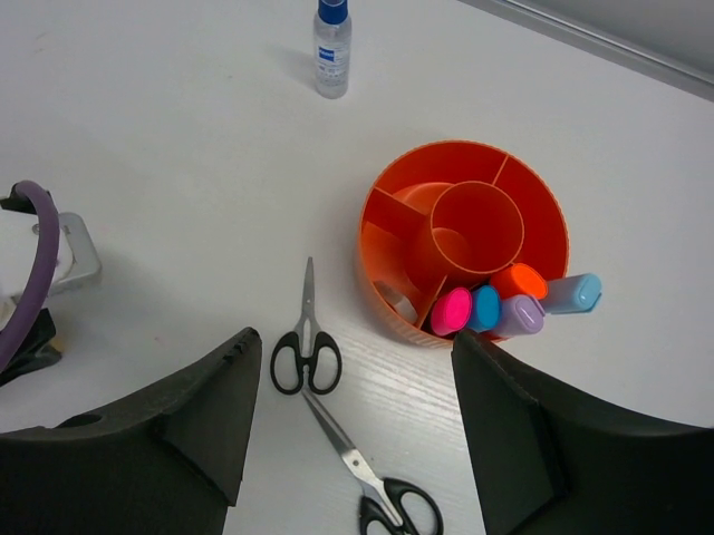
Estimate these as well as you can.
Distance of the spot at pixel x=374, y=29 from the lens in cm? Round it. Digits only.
44

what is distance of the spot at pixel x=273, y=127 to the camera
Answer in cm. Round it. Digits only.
41

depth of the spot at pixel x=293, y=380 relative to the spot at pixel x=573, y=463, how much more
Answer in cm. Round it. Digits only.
29

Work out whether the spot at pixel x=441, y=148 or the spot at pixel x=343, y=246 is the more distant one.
spot at pixel x=343, y=246

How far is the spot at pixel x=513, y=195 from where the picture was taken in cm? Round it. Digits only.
34

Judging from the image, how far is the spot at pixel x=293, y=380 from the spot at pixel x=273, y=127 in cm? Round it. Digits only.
23

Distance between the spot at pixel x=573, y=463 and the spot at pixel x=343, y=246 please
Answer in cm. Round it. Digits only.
33

